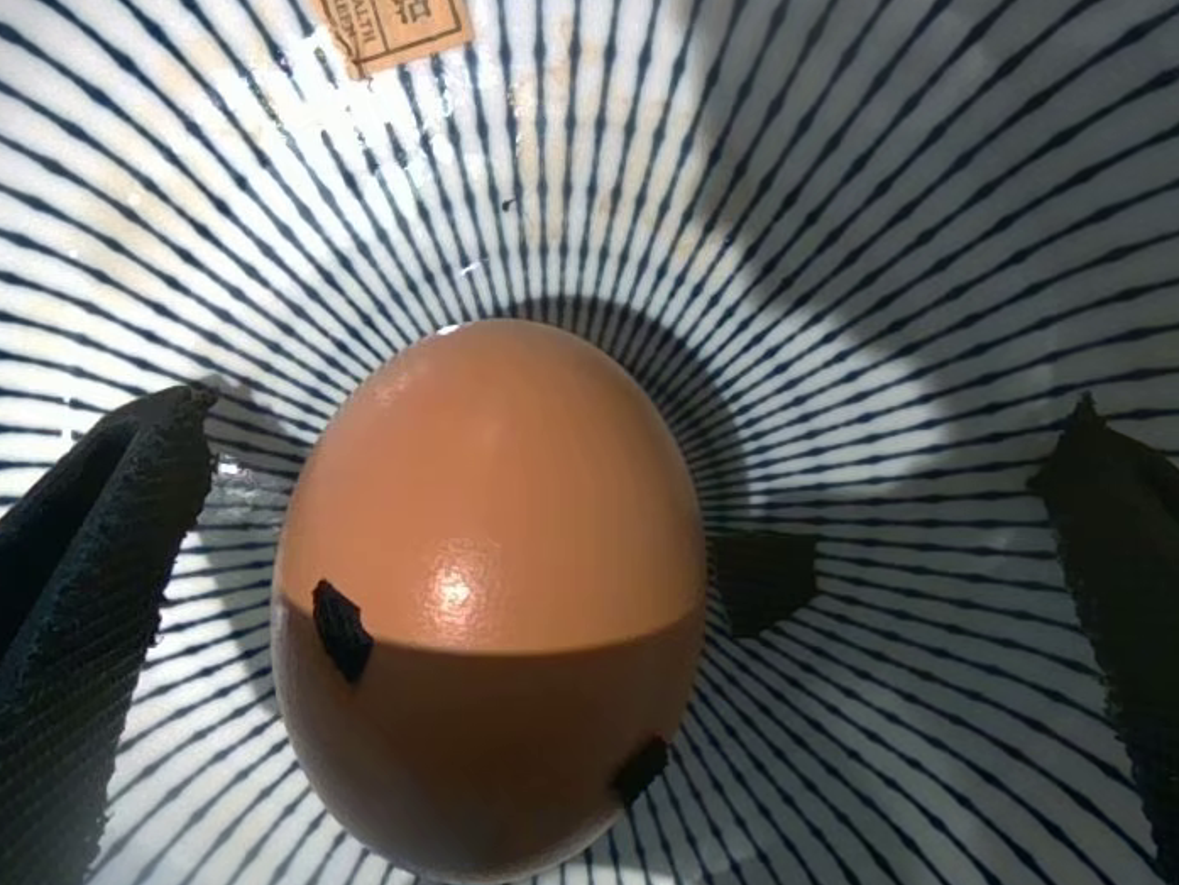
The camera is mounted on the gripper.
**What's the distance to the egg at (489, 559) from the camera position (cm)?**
The depth is 8.7 cm.

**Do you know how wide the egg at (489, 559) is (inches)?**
Approximately 1.5 in.

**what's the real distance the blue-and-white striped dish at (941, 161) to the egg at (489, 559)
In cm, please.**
roughly 6.3 cm

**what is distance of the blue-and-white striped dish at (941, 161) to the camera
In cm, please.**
Approximately 10.9 cm.

